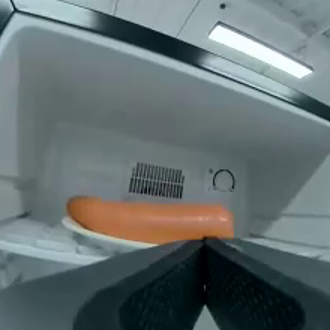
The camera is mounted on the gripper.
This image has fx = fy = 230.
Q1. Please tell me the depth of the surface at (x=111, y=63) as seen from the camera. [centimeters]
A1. Approx. 16.7 centimeters

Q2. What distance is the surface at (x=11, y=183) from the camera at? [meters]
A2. Approx. 0.202 meters

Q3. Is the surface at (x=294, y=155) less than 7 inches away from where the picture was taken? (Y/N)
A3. N

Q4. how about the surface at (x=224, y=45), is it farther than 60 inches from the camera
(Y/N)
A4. Y

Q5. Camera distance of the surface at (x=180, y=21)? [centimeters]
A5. Approx. 205.7 centimeters

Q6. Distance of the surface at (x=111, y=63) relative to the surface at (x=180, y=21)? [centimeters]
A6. Approx. 235.9 centimeters

